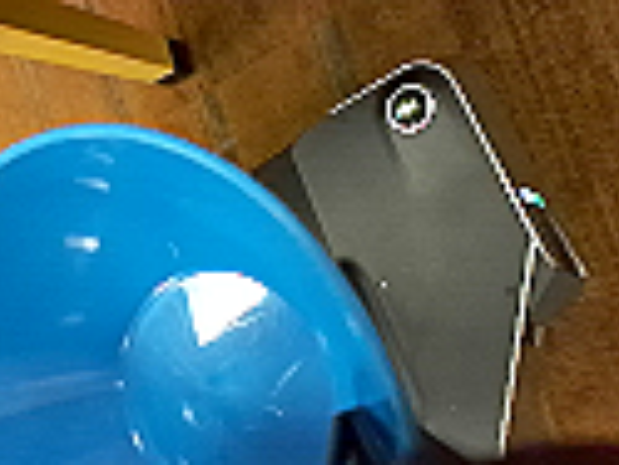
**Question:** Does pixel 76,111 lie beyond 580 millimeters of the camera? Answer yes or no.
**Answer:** yes

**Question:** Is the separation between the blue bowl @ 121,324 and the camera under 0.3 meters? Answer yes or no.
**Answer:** yes

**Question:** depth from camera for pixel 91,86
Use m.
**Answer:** 1.194 meters

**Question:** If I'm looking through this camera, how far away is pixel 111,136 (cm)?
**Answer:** 12.1 centimeters

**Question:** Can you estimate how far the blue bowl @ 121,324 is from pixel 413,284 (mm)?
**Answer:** 393 millimeters

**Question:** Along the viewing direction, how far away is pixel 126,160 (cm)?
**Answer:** 13.1 centimeters

